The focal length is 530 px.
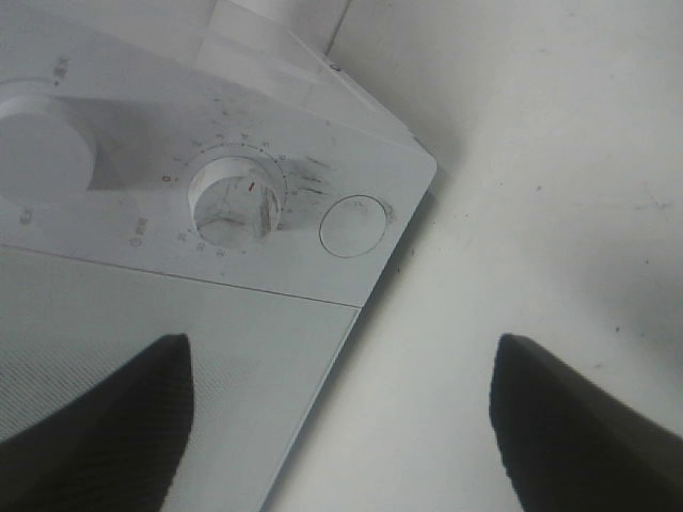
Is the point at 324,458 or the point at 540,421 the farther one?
the point at 324,458

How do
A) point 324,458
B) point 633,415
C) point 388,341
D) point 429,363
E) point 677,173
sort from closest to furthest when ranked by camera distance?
1. point 633,415
2. point 677,173
3. point 429,363
4. point 388,341
5. point 324,458

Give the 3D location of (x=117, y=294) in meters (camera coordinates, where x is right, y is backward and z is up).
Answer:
(-0.101, -0.243, -0.027)

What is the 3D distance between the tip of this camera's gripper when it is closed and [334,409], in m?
0.229

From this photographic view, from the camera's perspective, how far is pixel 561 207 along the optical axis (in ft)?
0.711

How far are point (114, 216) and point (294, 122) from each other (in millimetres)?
84

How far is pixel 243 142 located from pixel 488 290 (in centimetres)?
12.6

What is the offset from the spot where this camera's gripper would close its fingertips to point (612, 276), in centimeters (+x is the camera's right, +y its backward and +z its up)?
(9.6, -7.1, 1.7)

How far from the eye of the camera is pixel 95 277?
235 mm

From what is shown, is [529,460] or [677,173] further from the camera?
[677,173]

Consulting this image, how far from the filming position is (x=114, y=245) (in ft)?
0.754

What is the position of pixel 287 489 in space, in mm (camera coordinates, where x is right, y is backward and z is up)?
(-37, -369, -174)

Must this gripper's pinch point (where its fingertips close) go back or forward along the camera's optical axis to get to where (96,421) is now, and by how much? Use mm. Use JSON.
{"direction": "back", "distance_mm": 40}

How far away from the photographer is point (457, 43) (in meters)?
0.308

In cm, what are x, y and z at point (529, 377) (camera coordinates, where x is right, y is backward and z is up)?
(3.6, -10.1, -2.7)

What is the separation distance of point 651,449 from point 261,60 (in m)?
0.254

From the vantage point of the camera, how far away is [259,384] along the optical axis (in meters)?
0.301

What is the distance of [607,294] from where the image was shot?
191 millimetres

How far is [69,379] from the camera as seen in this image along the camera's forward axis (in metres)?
0.259

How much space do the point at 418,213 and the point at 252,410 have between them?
148mm

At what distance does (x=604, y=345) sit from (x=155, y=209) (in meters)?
0.182

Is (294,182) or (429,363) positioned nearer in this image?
(294,182)

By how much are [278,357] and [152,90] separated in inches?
6.22

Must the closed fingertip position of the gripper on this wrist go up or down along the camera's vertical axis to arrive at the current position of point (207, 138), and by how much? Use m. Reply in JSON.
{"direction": "up", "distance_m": 0.071}

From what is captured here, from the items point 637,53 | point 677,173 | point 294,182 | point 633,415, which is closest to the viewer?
point 633,415

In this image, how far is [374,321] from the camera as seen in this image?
1.037 ft

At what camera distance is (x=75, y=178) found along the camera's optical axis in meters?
0.194
